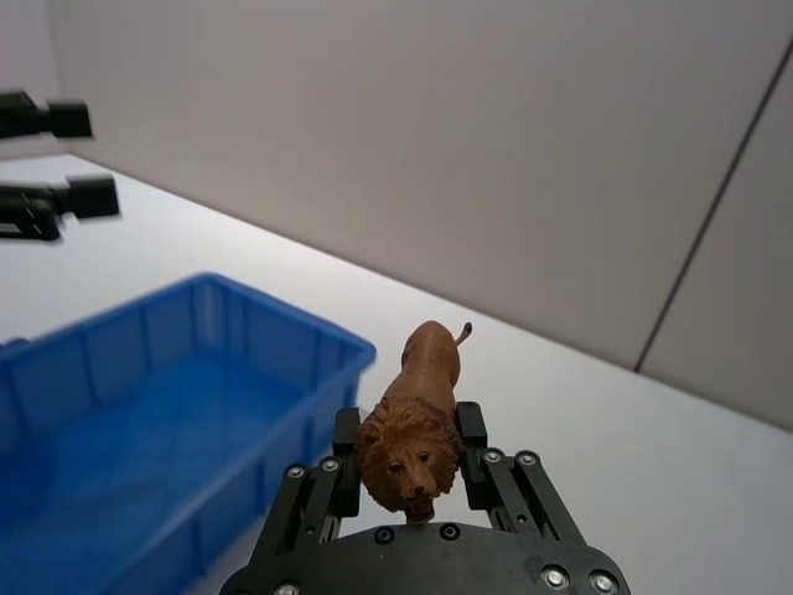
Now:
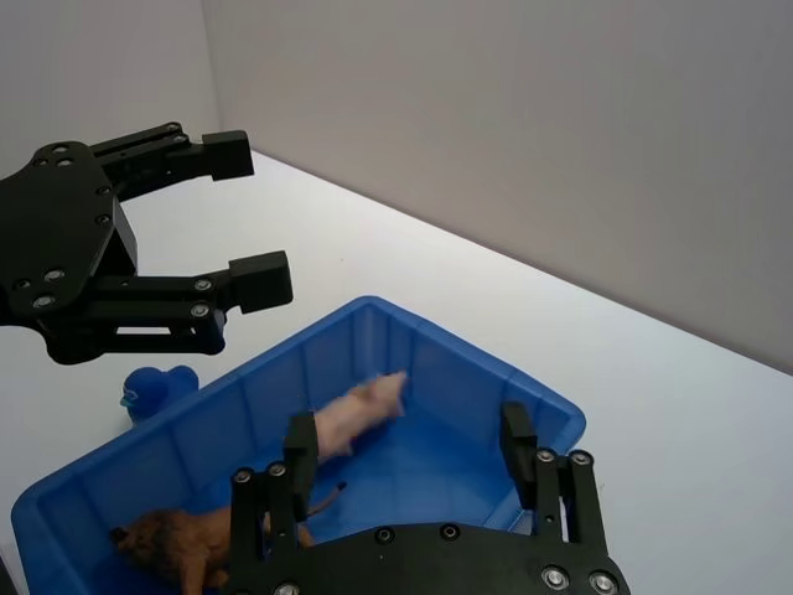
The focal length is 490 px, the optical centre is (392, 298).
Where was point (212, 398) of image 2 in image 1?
[52, 345]
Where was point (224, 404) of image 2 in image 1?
[65, 353]
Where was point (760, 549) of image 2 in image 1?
[507, 447]
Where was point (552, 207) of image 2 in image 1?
[375, 216]
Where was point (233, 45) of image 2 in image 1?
[83, 63]
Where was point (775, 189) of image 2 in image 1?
[522, 199]
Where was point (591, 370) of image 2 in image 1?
[402, 340]
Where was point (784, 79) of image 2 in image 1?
[518, 122]
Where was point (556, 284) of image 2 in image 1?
[381, 281]
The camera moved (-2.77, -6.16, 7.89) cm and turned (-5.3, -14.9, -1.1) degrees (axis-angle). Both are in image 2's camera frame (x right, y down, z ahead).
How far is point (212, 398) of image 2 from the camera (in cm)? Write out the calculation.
In image 1: (52, 345)
Lens distortion: small
With the camera's turn undone = (52, 345) rotated by (5.3, 14.9, 1.1) degrees = (216, 292)
Parallax in y = 292 − 398 = -106 px
Pixels from centre = 292 − 298 = -6 px
Depth = (focal length × move down − pixels from centre × move ahead) ÷ parallax = (490 × (-6.16) − (-6) × 7.89) ÷ (-106) = (-3018.4 − (-47.34)) ÷ (-106) = -2971.06 ÷ (-106) = 28.0 cm
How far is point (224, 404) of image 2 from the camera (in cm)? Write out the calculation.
In image 1: (65, 353)
Lens distortion: small
With the camera's turn undone = (65, 353) rotated by (5.3, 14.9, 1.1) degrees = (226, 299)
Parallax in y = 299 − 404 = -105 px
Pixels from centre = 299 − 298 = 1 px
Depth = (focal length × move down − pixels from centre × move ahead) ÷ parallax = (490 × (-6.16) − 1 × 7.89) ÷ (-105) = (-3018.4 − 7.89) ÷ (-105) = -3026.29 ÷ (-105) = 28.8 cm
